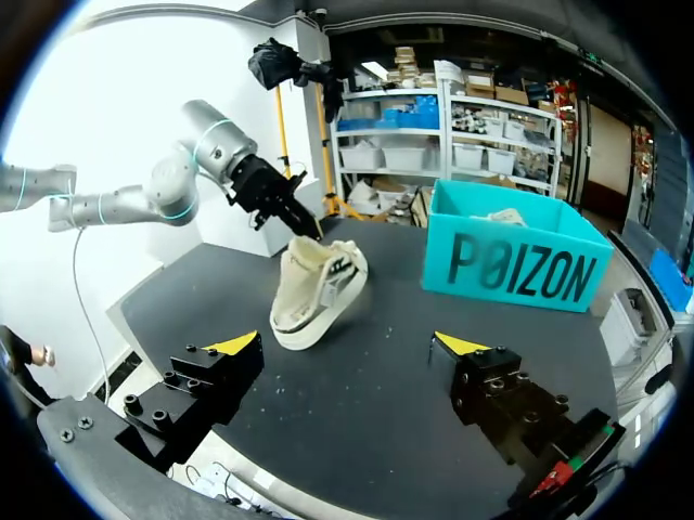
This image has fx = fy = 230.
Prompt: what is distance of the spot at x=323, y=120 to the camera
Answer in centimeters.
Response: 192.5

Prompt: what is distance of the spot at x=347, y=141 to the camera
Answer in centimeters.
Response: 237.2

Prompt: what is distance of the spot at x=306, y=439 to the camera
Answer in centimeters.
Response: 20.5

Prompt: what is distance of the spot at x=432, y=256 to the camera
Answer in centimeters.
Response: 38.2

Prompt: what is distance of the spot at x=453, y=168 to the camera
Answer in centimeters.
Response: 191.7

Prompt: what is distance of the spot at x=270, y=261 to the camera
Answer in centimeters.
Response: 57.1

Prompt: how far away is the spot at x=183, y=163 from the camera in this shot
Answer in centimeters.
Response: 28.8

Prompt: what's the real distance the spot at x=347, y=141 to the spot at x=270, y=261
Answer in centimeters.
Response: 224.6

